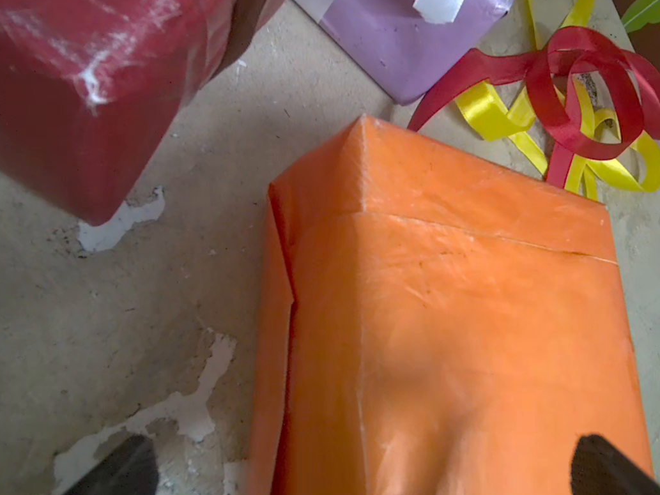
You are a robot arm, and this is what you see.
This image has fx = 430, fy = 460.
Measured point to point, the spot at column 579, row 115 and the orange gift box @ column 445, row 370 are 29.1 cm apart.
In the real scene, the spot at column 374, row 8 and the spot at column 165, row 15 are separated by 12.2 cm, point to point.
In the real scene, the spot at column 299, row 60 and the spot at column 117, row 38 are separated by 13.1 cm, point to point.
Judging by eye, the orange gift box @ column 445, row 370 is 11.2 cm from the camera.
The distance separating the spot at column 161, row 340 and the spot at column 182, row 297 is roughly 1.5 cm.
The spot at column 579, row 115 has a depth from the camera of 31.4 cm.
